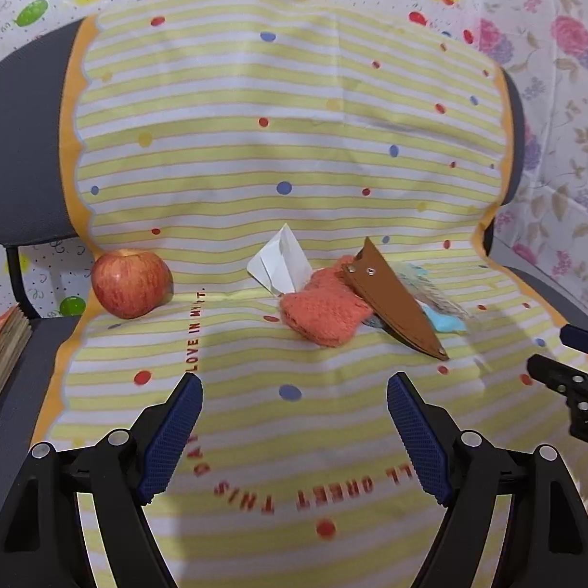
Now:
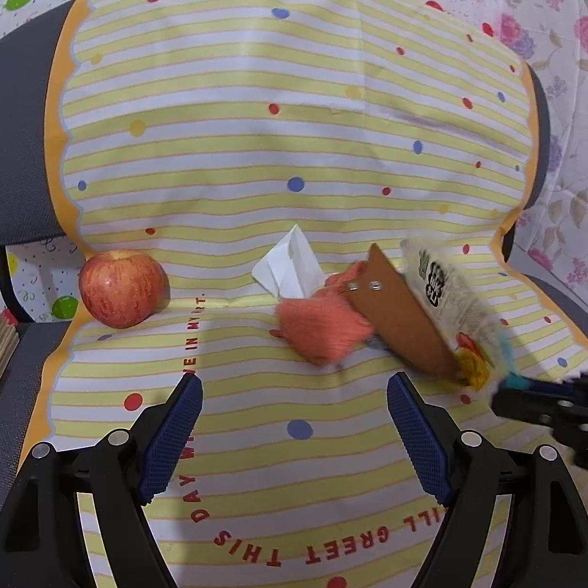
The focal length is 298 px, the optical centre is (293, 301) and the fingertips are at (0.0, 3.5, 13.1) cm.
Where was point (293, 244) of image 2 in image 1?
[283, 242]
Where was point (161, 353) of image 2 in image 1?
[166, 337]
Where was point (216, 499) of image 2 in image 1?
[217, 454]
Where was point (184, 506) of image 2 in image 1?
[187, 462]
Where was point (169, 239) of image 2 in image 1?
[172, 238]
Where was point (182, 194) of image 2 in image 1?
[184, 198]
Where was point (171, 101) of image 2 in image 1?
[174, 117]
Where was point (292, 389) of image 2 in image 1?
[286, 363]
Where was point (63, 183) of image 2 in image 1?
[77, 188]
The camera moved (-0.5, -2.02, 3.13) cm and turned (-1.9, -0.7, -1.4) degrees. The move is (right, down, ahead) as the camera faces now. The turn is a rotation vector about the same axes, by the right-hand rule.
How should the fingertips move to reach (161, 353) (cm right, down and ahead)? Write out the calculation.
Same point in image 1: (166, 337)
Lens distortion: too large to triangulate
Estimated depth ≈ 21.4 cm
Right of the camera ≈ -10.3 cm
Down from the camera ≈ 4.1 cm
Offset = (right, down, depth) − fingertips = (-10.3, 4.1, 21.4) − (0.0, 3.5, 13.1) = (-10.3, 0.6, 8.3) cm
Between the fingers? no
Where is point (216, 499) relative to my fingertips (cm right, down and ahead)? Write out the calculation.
Same point in image 1: (217, 454)
Lens distortion: too large to triangulate
Estimated depth ≈ 12.8 cm
Right of the camera ≈ -4.0 cm
Down from the camera ≈ 10.5 cm
Offset = (right, down, depth) − fingertips = (-4.0, 10.5, 12.8) − (0.0, 3.5, 13.1) = (-4.0, 7.0, -0.3) cm
Between the fingers? no
